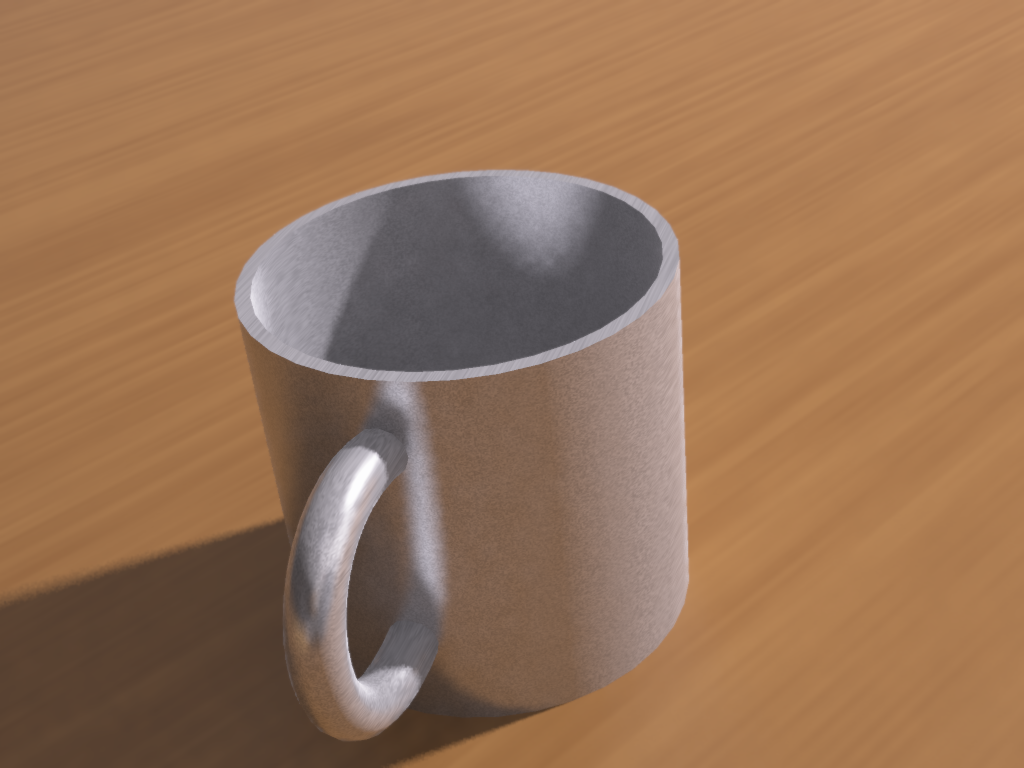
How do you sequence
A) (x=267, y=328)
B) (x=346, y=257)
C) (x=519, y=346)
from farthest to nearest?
(x=519, y=346) → (x=346, y=257) → (x=267, y=328)

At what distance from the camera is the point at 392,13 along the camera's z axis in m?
0.649

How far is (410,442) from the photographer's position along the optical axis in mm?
230

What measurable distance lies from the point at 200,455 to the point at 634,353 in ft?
0.501

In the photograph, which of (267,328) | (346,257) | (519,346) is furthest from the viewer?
(519,346)

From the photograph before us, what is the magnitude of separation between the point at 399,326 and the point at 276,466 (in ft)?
0.186

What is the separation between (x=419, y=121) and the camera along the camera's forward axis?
0.529m

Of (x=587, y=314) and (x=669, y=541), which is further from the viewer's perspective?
(x=587, y=314)

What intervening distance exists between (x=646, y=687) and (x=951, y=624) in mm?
63

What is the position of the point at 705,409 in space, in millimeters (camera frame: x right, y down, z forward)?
(49, 6, 346)

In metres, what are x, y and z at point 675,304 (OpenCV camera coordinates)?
(0.030, -0.014, 0.249)

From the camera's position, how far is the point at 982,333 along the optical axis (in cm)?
36.4

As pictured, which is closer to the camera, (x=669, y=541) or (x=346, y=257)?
(x=669, y=541)

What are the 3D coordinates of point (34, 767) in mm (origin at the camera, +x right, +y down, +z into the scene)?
(-92, 74, 264)

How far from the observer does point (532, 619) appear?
0.252 metres

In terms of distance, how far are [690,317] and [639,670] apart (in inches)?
5.47

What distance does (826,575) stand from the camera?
0.950 feet

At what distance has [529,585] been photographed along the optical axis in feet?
0.813

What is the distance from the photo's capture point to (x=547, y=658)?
0.258 meters

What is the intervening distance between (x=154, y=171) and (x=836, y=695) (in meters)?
0.347

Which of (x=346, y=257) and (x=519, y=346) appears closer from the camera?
(x=346, y=257)

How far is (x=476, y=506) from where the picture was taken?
237 millimetres
